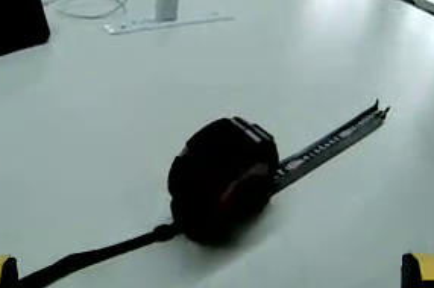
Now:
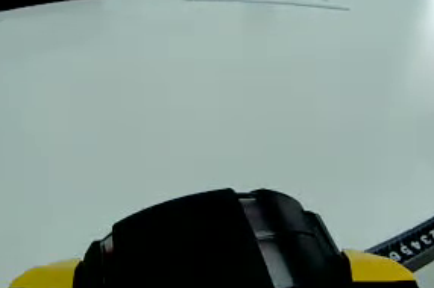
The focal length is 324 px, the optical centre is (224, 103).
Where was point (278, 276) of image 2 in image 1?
[264, 137]
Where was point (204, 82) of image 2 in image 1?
[160, 92]
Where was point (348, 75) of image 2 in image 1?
[251, 68]
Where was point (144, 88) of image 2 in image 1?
[125, 104]
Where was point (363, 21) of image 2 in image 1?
[252, 25]
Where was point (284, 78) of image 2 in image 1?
[210, 79]
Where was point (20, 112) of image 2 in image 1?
[46, 138]
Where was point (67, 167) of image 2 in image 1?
[104, 160]
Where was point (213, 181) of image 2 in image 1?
hidden
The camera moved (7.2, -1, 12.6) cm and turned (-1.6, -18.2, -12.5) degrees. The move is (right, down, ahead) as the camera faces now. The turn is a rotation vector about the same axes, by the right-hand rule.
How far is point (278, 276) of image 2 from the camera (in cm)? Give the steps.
Same point in image 1: (264, 137)
Lens distortion: too large to triangulate
Depth ≈ 6.4 cm
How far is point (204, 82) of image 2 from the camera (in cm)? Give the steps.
Same point in image 1: (160, 92)
Lens distortion: small
Without the rotation = (160, 92) rotated by (1.6, 18.2, 12.5) degrees = (268, 81)
Shift in x = 268 - 204 = 64 px
Pixels from centre = 268 - 224 = 44 px
Depth = (focal length · move right - pixels from centre · move ahead) / shift = (324 · 7.2 - 44 · 12.6) / 64 = (2332.8 - 554.4) / 64 = 1778.4 / 64 = 27.8 cm
